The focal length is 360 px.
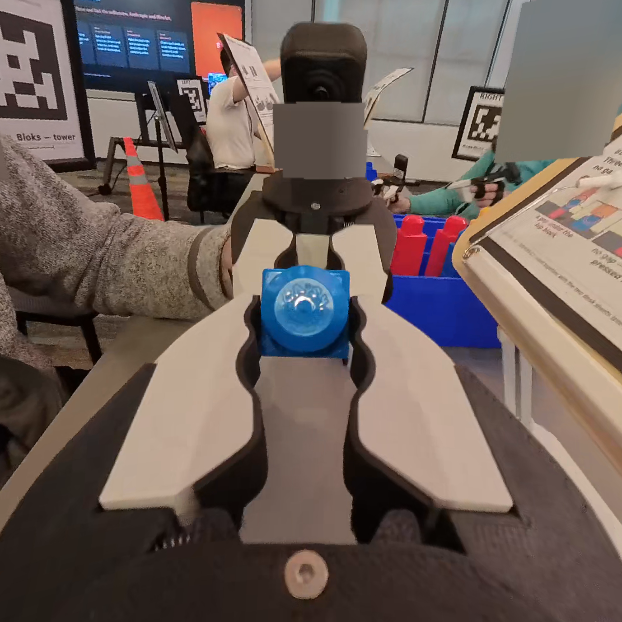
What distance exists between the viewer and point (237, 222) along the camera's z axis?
22.2cm

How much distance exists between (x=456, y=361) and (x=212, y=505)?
0.42 m

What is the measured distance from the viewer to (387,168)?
220.0cm

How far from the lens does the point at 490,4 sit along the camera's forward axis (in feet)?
14.16

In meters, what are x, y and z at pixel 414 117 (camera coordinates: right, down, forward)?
(1.352, -2.547, 4.893)

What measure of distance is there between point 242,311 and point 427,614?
0.09 metres

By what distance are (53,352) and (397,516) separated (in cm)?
191.5

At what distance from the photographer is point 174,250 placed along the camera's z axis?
38.0cm

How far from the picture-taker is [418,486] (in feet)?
0.21

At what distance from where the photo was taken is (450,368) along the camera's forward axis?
0.09 m

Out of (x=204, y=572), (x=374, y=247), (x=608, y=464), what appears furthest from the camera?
(x=608, y=464)

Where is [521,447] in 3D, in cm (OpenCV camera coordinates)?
(4.2, 2.8, 7.3)

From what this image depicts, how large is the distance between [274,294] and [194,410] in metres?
0.04

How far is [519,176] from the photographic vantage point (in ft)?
3.56

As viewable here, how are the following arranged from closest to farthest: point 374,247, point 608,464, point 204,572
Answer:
point 204,572 < point 374,247 < point 608,464

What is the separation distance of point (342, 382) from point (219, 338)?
30.4 centimetres

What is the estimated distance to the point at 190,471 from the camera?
0.07 meters

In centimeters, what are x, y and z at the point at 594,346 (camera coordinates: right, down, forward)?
(13.0, 1.6, 17.0)

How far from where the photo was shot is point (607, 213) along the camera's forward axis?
0.22 meters

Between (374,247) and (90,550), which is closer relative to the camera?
(90,550)

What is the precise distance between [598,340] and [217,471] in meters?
0.18

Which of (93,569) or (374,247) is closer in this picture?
(93,569)
